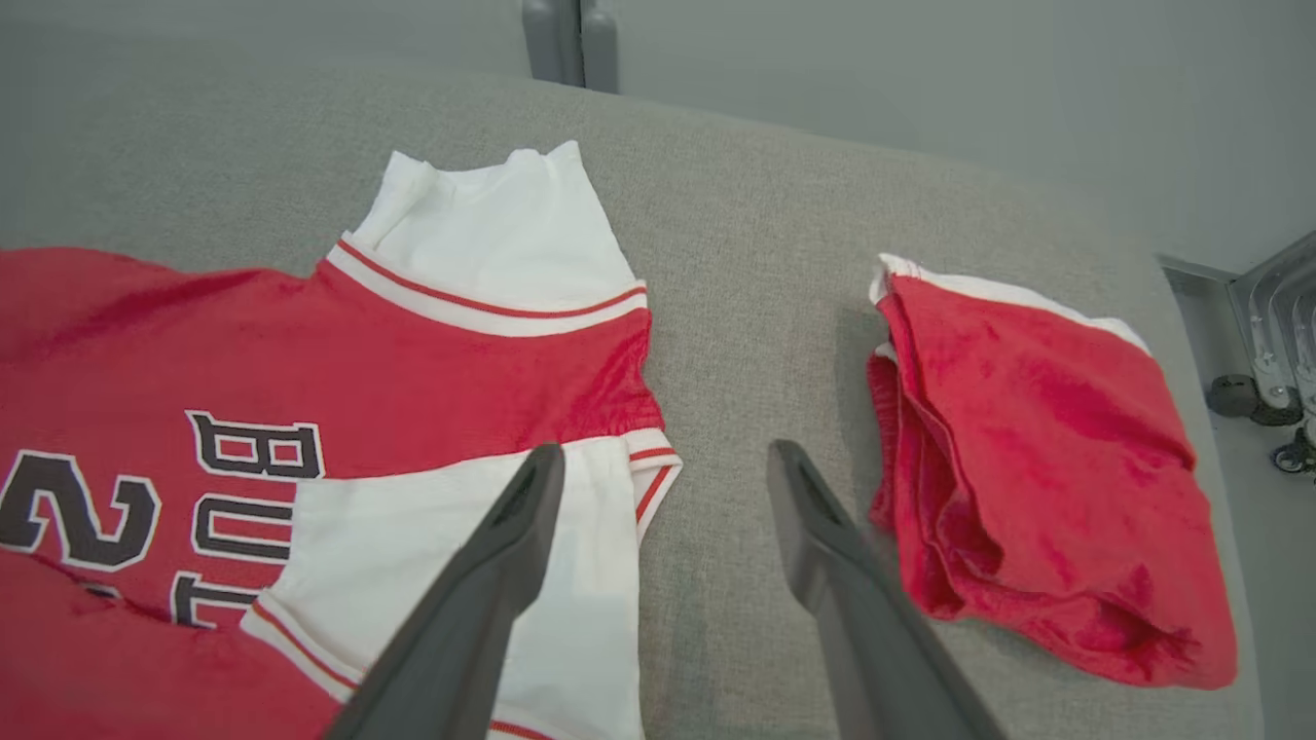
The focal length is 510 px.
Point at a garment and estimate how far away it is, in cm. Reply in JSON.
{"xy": [1044, 507], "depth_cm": 17.7}
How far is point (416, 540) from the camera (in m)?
0.200
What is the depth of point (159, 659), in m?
0.177
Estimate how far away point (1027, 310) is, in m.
0.223
